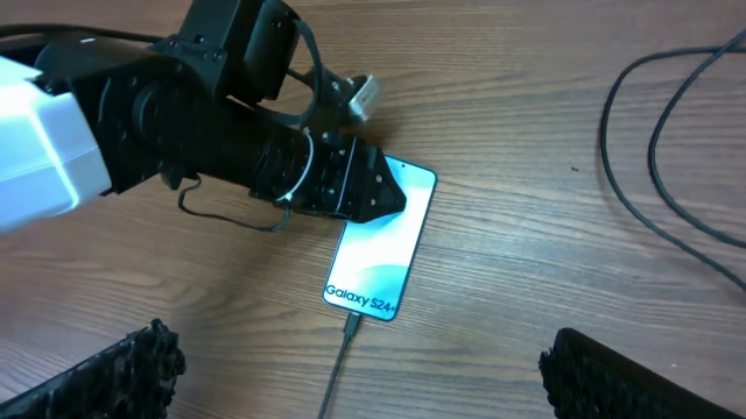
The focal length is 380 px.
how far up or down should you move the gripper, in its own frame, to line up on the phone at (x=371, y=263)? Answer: 14.2 centimeters down
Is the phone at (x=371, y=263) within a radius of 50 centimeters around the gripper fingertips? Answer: Yes
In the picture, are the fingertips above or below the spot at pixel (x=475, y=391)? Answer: Above
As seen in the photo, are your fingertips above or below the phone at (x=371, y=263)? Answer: Below
